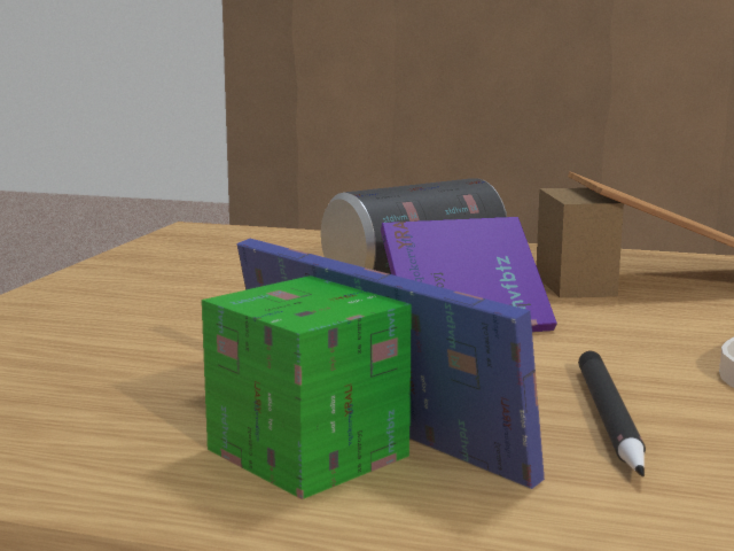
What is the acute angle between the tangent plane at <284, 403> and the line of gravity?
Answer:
Around 0°
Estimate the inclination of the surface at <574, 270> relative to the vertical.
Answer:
Around 0°
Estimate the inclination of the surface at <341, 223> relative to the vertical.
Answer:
Around 0°
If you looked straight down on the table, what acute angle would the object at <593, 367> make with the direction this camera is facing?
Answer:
Around 3°
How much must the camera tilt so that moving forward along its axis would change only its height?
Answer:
Around 76°
